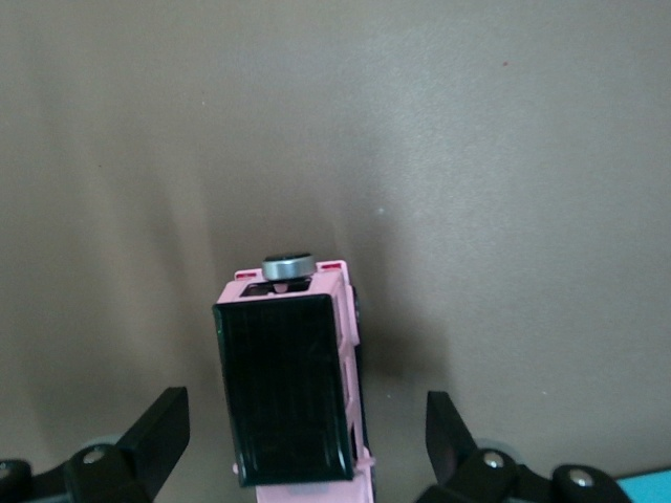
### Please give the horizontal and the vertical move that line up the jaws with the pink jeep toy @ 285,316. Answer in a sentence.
Depth aside, aligning with the pink jeep toy @ 285,316 needs a move of 0.007 m to the left and 0.042 m up.

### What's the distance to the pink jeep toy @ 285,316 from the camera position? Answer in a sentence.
The camera is separated from the pink jeep toy @ 285,316 by 0.133 m.

